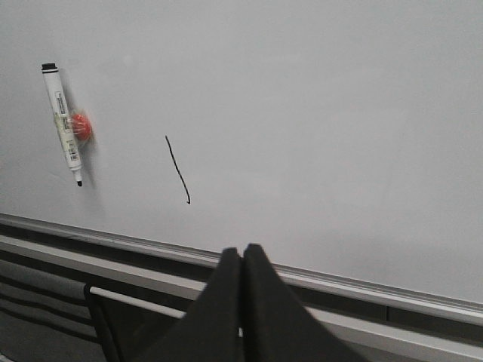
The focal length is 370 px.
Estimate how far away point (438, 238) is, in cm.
29.4
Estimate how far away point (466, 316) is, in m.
0.302
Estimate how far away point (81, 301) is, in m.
0.581
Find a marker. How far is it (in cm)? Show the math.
Pixel: (63, 121)
Endpoints: (48, 63), (79, 185)
Size in pixels = √((79 - 48)² + (185 - 63)²) = 126 px
True size ≈ 13.5 cm
Distance from the camera = focal length · true size / size in pixels = 370 · 13.5 / 126 = 39.6 cm
